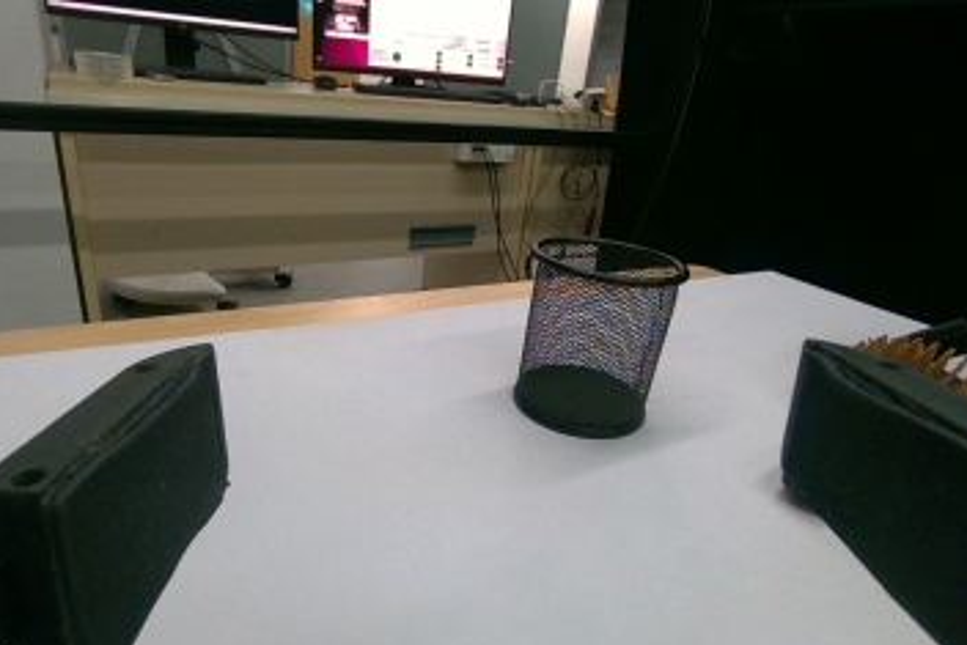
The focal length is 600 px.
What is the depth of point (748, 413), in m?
0.39
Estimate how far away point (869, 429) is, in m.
0.08
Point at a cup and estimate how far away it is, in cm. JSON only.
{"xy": [608, 281], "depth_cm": 30.7}
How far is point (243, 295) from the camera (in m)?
2.02
